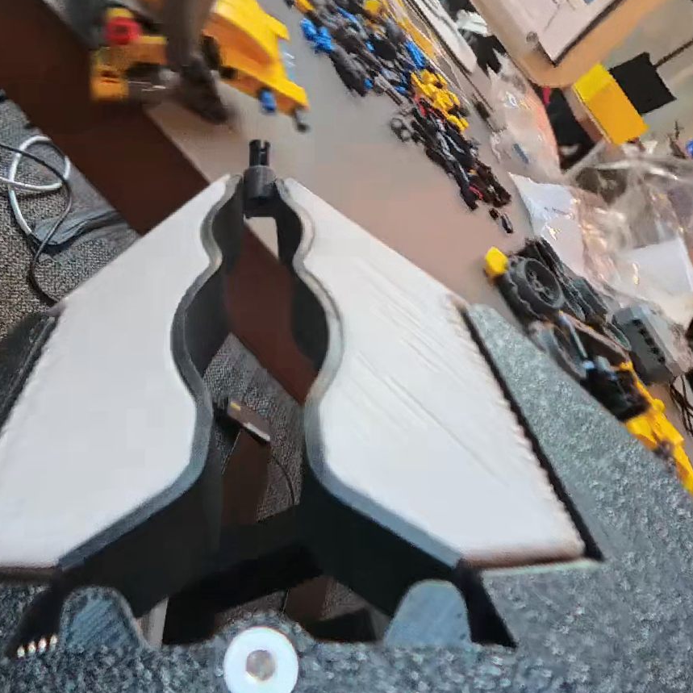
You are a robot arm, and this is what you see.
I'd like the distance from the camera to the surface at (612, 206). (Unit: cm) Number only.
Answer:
60.1
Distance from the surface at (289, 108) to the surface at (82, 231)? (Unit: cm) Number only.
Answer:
95.6
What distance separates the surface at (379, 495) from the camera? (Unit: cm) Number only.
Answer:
7.4
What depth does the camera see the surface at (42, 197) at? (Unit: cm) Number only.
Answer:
103.9
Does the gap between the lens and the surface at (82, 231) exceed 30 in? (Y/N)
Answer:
Y
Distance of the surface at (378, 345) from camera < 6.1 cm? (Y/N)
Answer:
N
